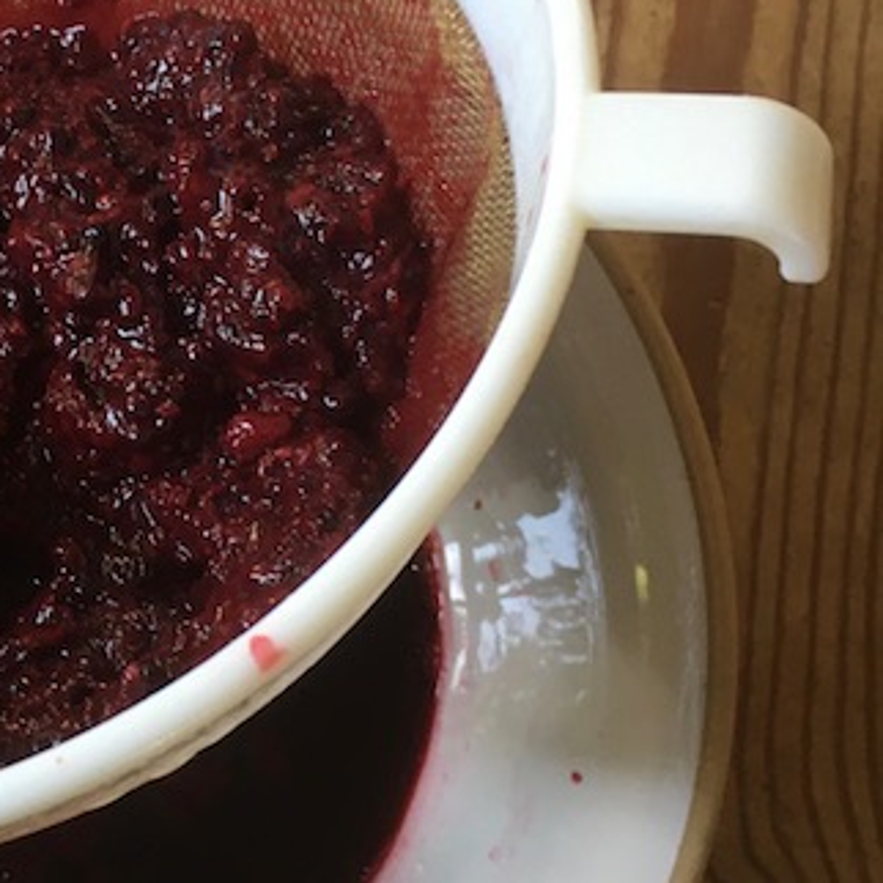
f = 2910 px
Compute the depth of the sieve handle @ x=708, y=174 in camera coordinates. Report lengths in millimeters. 363mm
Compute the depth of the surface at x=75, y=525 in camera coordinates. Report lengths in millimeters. 453mm
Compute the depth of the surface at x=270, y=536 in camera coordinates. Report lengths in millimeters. 428mm
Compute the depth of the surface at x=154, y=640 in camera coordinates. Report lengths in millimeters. 435mm
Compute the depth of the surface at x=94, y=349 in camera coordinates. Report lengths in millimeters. 445mm
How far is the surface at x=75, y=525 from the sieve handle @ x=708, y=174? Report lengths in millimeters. 128mm
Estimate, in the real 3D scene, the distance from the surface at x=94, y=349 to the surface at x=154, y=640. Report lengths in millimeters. 46mm
